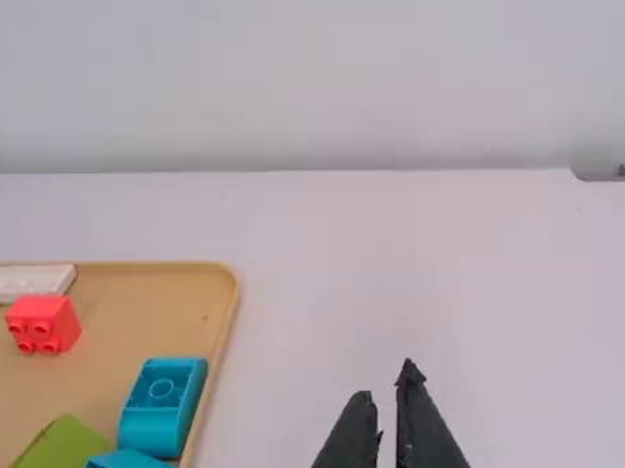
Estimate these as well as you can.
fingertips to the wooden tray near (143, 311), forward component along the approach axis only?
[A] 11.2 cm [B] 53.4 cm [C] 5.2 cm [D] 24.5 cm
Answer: D
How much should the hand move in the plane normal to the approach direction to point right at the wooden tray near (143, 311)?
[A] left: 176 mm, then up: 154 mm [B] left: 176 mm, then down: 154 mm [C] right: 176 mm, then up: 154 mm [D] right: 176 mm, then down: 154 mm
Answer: B
